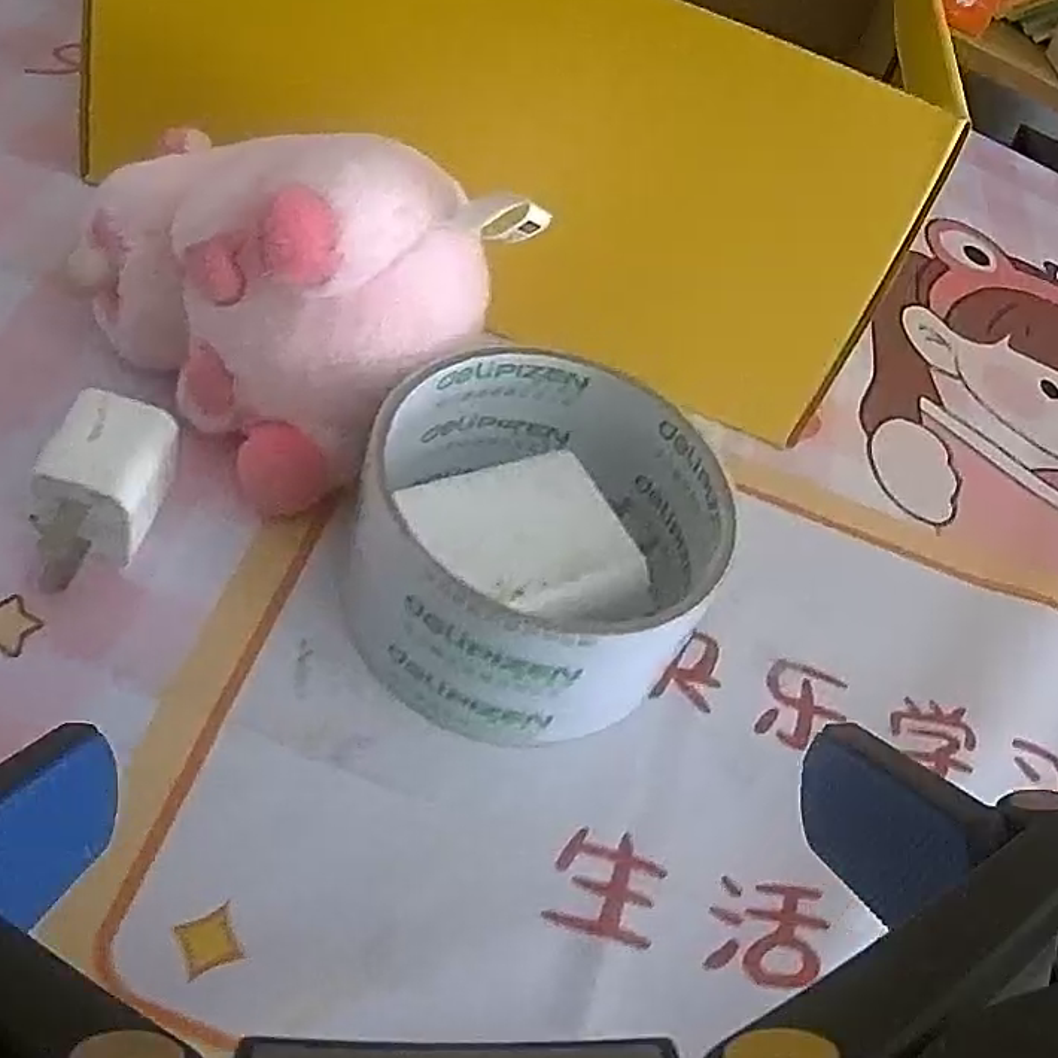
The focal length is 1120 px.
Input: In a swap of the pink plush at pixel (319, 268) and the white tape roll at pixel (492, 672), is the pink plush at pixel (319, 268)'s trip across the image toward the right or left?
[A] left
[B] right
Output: B
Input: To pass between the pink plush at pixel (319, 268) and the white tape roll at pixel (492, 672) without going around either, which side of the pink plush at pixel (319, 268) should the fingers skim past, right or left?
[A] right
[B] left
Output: A
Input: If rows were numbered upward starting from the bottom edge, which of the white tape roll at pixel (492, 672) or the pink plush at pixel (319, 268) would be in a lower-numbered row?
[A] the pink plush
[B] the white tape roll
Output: B
